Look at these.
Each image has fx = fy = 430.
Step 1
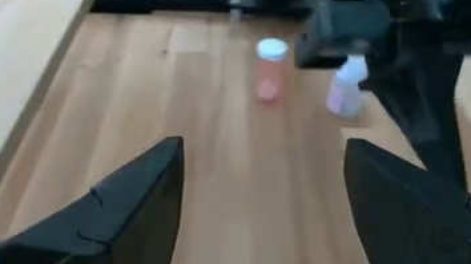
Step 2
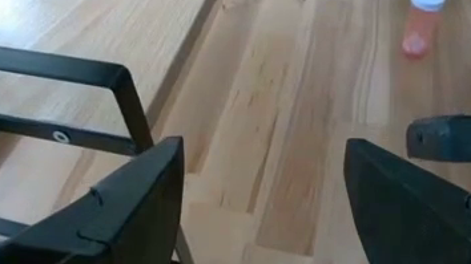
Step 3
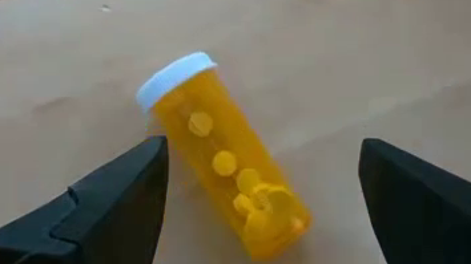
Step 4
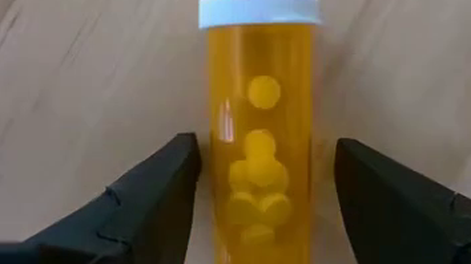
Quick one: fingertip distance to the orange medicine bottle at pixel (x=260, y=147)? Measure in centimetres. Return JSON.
{"estimate_cm": 2.0}
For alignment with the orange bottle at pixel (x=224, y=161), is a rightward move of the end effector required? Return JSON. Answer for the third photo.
{"estimate": false}
